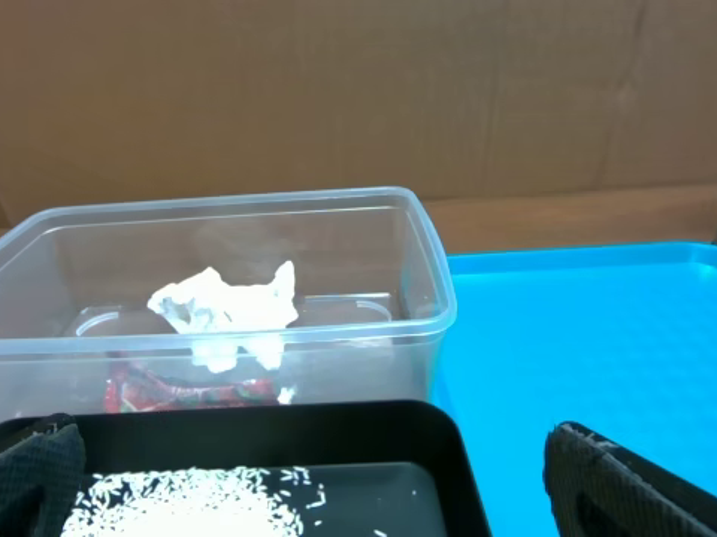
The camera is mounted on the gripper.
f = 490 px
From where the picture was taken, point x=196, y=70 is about 53.0 centimeters away.
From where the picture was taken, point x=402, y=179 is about 60.9 centimeters away.
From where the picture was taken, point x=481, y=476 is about 27.9 centimeters away.
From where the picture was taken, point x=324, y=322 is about 40.6 centimeters away.
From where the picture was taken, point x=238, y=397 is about 26.5 centimeters away.
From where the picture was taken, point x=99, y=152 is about 57.9 centimeters away.
